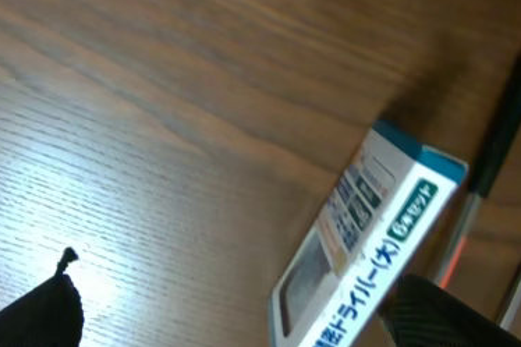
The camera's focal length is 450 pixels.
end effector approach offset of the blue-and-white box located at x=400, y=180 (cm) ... 9.3
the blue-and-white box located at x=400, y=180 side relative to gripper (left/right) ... right
